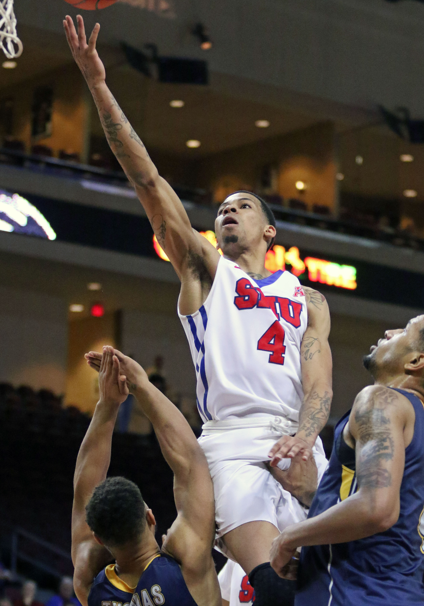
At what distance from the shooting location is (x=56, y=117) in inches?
799

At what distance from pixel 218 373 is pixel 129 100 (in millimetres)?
17721

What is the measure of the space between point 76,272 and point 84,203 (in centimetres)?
169

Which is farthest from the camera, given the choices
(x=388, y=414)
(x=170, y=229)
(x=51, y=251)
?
(x=51, y=251)

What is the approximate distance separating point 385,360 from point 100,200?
1455 centimetres

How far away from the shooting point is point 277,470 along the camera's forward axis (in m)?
3.81

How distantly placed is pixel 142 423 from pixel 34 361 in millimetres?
2519

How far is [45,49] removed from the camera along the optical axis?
1876 cm

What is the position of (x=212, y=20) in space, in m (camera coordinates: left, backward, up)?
(-0.01, -19.70, 5.48)

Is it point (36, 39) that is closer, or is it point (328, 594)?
point (328, 594)

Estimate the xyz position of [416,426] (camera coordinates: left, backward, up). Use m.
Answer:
(-0.64, -3.19, -0.39)

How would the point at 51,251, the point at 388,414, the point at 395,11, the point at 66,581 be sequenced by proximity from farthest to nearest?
the point at 395,11 > the point at 51,251 > the point at 66,581 > the point at 388,414

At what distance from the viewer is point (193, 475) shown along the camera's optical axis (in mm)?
3742

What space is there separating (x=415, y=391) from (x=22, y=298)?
58.8ft

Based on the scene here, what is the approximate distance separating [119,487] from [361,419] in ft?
2.83

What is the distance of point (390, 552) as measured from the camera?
3.14 metres

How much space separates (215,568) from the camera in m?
3.75

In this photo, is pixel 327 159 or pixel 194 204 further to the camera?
pixel 327 159

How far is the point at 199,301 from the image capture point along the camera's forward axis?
4110 millimetres

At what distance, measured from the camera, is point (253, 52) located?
20.1m

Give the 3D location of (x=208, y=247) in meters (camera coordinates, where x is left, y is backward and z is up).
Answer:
(0.01, -4.15, 0.23)

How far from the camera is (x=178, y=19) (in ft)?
63.3

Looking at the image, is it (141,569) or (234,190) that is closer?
(141,569)
